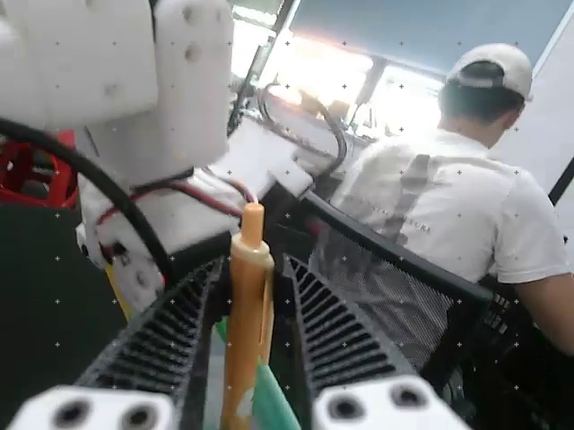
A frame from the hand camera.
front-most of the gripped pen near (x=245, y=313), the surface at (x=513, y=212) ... gripped pen near (x=245, y=313)
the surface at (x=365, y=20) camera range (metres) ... 2.9
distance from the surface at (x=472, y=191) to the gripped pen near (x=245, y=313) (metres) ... 0.7
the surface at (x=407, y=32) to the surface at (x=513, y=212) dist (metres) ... 2.4
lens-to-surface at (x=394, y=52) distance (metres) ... 2.7
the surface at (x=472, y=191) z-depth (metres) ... 0.7
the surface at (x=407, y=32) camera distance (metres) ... 2.7
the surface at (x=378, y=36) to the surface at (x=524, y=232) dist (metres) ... 2.5
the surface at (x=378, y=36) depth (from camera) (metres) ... 2.8
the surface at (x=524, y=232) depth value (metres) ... 0.7
